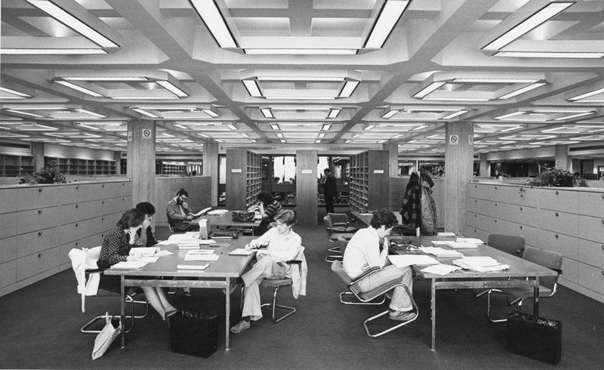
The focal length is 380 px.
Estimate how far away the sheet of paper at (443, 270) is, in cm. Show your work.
Opposite edges: (420, 270), (460, 268)
Actual size ≈ 39.9 cm
Size in the image = sqrt((460 - 420)^2 + (270 - 268)^2) = 40 px
Distance = focal length * actual size / size in the image = 380 * 39.9 / 40 = 379.1 cm
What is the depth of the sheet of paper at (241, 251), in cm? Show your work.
Opposite edges: (229, 252), (254, 252)
Actual size ≈ 29.1 cm
Size in the image = 254 - 229 = 25 px
Distance = focal length * actual size / size in the image = 380 * 29.1 / 25 = 442.3 cm
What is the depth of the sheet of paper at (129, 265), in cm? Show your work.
Opposite edges: (111, 266), (146, 264)
Actual size ≈ 35.3 cm
Size in the image = sqrt((146 - 111)^2 + (266 - 264)^2) = 35 px
Distance = focal length * actual size / size in the image = 380 * 35.3 / 35 = 383.3 cm
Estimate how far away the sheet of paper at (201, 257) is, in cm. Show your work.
Opposite edges: (184, 257), (219, 257)
Actual size ≈ 38.4 cm
Size in the image = 219 - 184 = 35 px
Distance = focal length * actual size / size in the image = 380 * 38.4 / 35 = 416.9 cm
